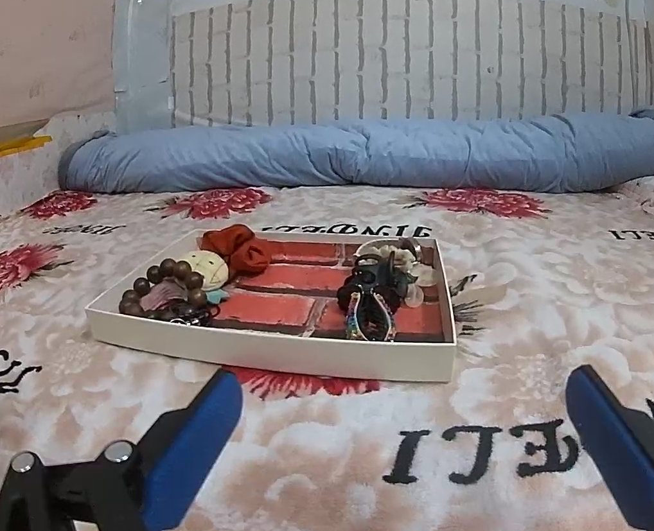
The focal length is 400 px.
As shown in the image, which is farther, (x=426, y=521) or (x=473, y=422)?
(x=473, y=422)

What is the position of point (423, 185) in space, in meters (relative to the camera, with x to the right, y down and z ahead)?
(0.223, -0.190, 0.899)

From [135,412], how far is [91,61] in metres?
1.430

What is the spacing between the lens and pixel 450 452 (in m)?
0.207

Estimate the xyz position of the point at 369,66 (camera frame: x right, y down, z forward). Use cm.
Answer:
(12.3, -67.5, 122.2)

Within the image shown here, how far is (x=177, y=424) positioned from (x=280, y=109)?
4.533ft

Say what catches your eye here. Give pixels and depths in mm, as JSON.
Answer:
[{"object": "tray", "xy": [272, 345], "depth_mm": 285}]

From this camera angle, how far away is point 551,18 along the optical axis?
3.358ft

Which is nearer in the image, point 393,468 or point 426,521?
point 426,521

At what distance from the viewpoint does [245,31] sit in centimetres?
124.0

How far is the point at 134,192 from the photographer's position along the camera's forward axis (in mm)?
1056

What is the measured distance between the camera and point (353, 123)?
103.2 centimetres

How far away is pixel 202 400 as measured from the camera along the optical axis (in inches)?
3.83

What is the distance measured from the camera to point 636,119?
0.767m

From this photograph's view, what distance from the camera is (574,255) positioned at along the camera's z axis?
45.9 centimetres

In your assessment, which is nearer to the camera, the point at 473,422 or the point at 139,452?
the point at 139,452

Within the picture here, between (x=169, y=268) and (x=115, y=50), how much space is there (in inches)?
54.76

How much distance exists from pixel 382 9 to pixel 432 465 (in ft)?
4.476
